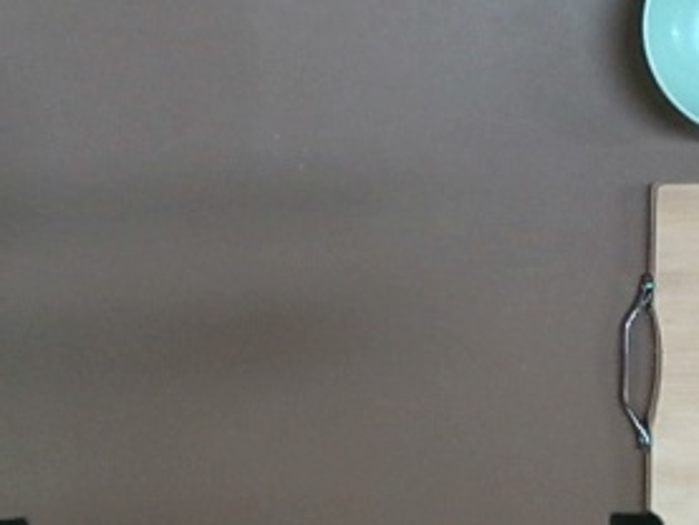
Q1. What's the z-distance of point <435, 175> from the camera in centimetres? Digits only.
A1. 62.5

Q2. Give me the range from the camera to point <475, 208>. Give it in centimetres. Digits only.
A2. 62.7

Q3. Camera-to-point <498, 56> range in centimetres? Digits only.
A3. 60.7

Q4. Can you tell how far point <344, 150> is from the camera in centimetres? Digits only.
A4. 62.5

